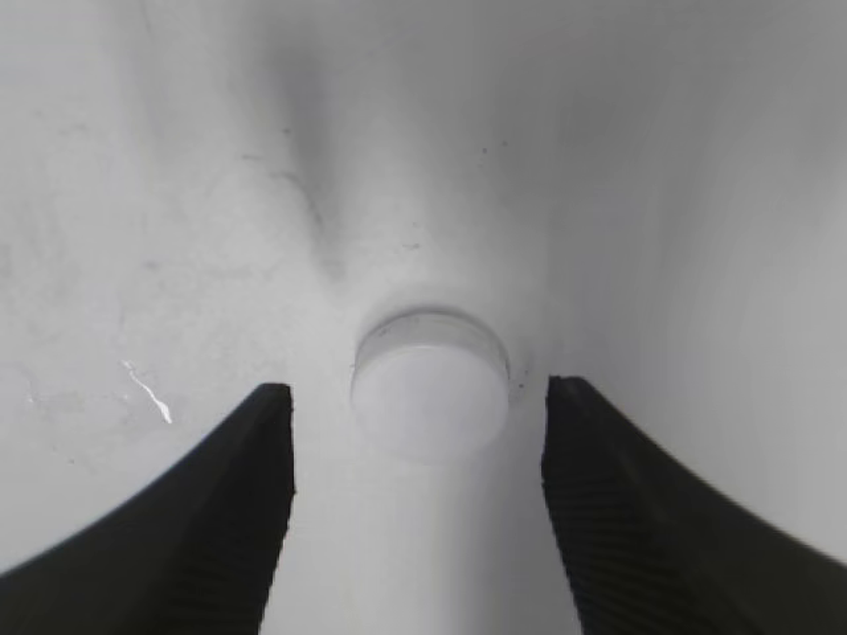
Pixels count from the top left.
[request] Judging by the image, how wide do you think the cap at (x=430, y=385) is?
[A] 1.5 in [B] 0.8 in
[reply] [A]
